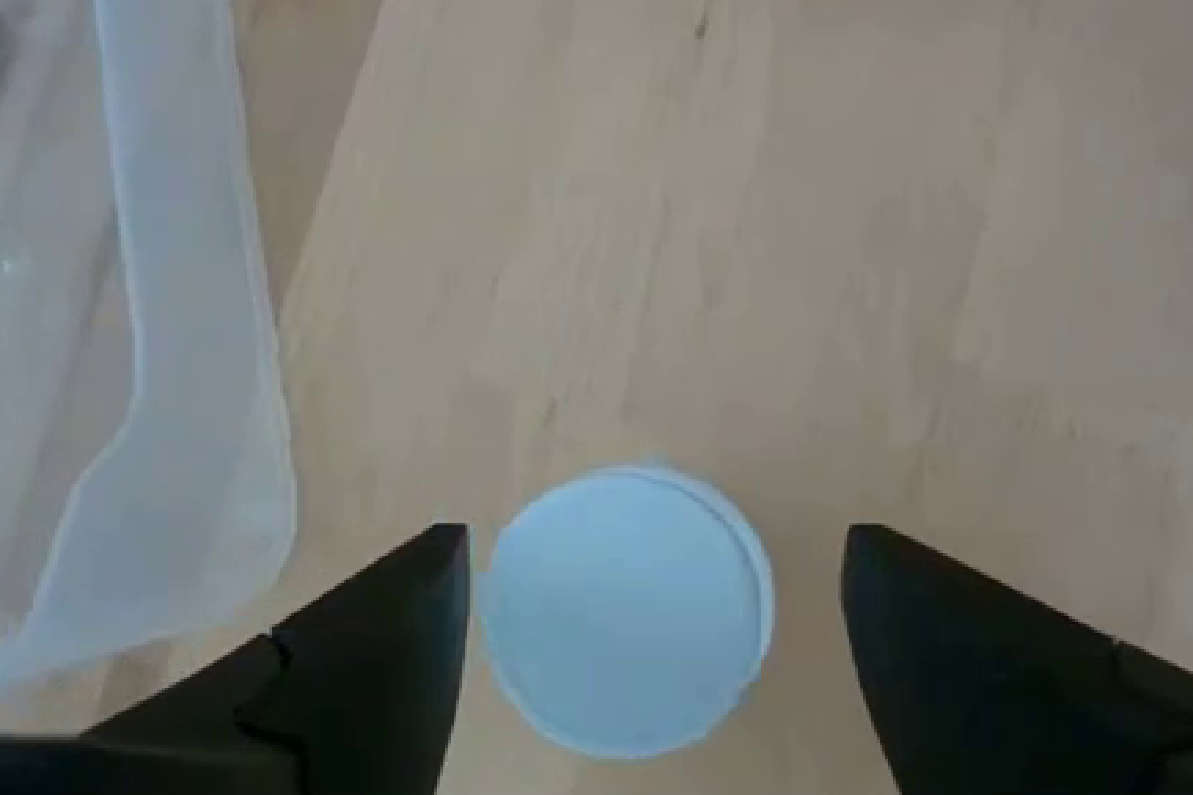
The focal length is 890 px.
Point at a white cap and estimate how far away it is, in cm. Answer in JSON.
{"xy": [630, 576], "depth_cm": 11.8}
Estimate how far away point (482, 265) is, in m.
0.197
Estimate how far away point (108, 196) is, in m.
0.218
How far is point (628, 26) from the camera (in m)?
0.197
